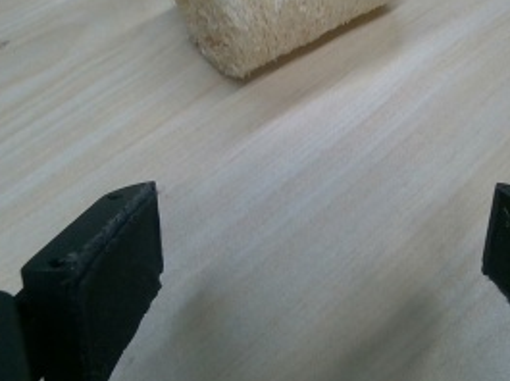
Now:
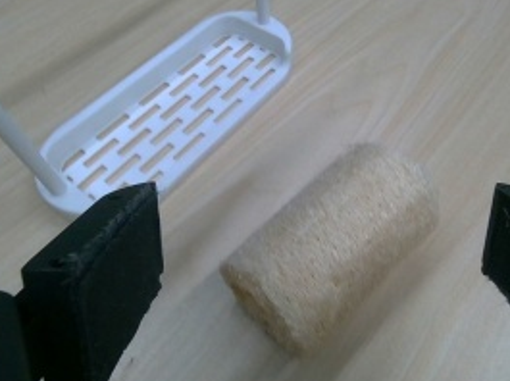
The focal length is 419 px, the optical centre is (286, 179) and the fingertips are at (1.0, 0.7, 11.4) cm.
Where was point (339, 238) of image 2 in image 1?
out of view
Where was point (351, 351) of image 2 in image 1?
[303, 94]
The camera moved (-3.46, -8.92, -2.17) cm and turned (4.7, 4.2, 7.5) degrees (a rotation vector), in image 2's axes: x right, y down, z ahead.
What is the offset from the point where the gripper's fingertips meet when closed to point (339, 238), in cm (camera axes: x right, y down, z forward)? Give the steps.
Match in image 1: out of view, so can't triangulate
Estimated depth ≈ 14.9 cm
Right of the camera = (x - centre x) × depth / focal length = (339 - 286) × 14.9 / 419 = 1.9 cm
Down from the camera = (y - centre y) × depth / focal length = (238 - 179) × 14.9 / 419 = 2.1 cm
Offset = (right, down, depth) - fingertips = (1.9, 2.1, 14.9) - (1.0, 0.7, 11.4) = (0.9, 1.4, 3.5) cm
Between the fingers? no
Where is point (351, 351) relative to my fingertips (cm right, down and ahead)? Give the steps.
Match in image 1: (303, 94)
Lens distortion: small
Corrected for the turn = (303, 94) rotated by (-4.7, -4.2, -7.5) degrees = (263, 130)
Shift in y = 130 - 351 = -221 px
Pixels from centre = 130 - 179 = -49 px
Depth = (focal length × move down - pixels from centre × move ahead) / shift = (419 × (-8.92) - (-49) × (-2.17)) / (-221) = (-3737.48 - 106.33) / (-221) = -3843.81 / (-221) = 17.4 cm
Right of the camera = (x - centre x) × depth / focal length = (351 - 286) × 17.4 / 419 = 2.7 cm
Down from the camera = (y - centre y) × depth / focal length = (351 - 179) × 17.4 / 419 = 7.1 cm
Offset = (right, down, depth) - fingertips = (2.7, 7.1, 17.4) - (1.0, 0.7, 11.4) = (1.7, 6.4, 6.0) cm
Between the fingers? no
